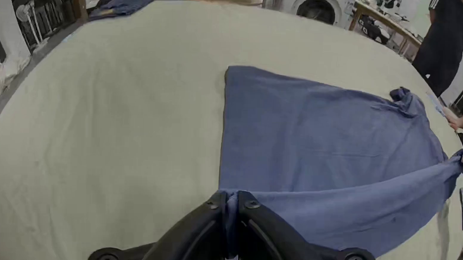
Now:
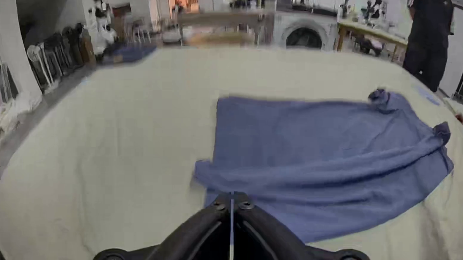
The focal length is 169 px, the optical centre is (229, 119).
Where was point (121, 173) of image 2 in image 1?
[100, 166]
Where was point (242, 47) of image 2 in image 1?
[251, 9]
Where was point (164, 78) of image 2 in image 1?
[159, 35]
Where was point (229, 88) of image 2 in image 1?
[239, 58]
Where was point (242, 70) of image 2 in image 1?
[254, 35]
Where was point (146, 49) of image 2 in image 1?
[142, 2]
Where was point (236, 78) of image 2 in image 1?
[247, 44]
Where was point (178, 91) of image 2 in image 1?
[176, 53]
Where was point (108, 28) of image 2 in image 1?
out of view
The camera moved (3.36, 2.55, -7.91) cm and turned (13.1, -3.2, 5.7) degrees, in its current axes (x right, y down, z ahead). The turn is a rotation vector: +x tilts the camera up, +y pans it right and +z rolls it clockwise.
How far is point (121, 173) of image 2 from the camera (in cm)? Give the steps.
Match in image 1: (100, 166)
Lens distortion: too large to triangulate
Estimated depth: about 24.3 cm
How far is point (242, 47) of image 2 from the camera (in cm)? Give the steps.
Match in image 1: (251, 9)
Lens distortion: too large to triangulate
Estimated depth: about 84.0 cm
